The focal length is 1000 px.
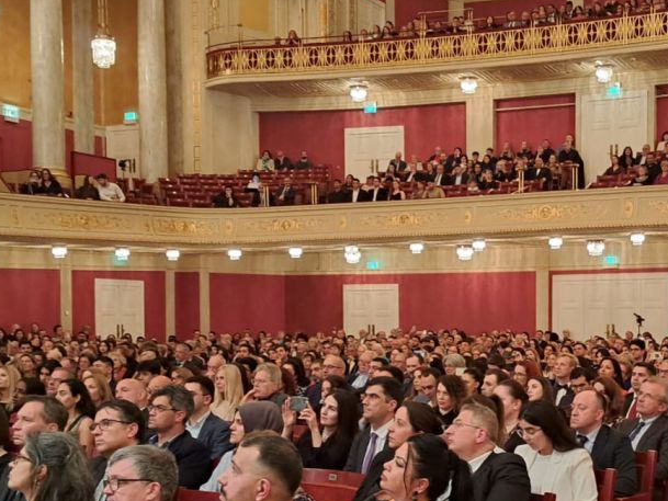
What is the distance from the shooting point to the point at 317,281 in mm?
23229

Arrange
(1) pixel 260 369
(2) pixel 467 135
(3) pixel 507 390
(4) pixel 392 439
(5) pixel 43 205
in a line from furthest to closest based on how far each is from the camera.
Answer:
(2) pixel 467 135 → (5) pixel 43 205 → (1) pixel 260 369 → (3) pixel 507 390 → (4) pixel 392 439

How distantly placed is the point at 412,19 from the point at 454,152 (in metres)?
5.89

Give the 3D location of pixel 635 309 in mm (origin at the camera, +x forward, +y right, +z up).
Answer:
(19764, 6128, -1184)

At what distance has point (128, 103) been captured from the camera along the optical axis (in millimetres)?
24899

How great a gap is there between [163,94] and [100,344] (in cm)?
924

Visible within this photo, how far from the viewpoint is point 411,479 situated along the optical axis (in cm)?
330

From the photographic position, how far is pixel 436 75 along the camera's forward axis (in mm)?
21578

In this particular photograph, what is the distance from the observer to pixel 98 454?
4716 millimetres

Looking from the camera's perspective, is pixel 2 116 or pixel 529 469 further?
pixel 2 116

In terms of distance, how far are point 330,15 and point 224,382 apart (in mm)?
18363

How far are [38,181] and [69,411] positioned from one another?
1354cm

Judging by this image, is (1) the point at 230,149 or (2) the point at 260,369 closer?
(2) the point at 260,369

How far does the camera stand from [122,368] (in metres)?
9.85

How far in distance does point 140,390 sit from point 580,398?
9.47 ft

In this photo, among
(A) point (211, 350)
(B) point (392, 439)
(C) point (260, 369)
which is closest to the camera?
(B) point (392, 439)

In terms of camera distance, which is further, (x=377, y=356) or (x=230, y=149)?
(x=230, y=149)

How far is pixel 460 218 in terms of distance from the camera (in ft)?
60.6

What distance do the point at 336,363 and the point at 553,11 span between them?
14.9 metres

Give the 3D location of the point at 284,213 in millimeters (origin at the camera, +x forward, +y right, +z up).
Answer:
(20145, -907, 691)

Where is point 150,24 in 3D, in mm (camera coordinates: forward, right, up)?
(22663, -3758, 4706)

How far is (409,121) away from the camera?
75.6 feet

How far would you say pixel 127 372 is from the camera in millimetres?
9711
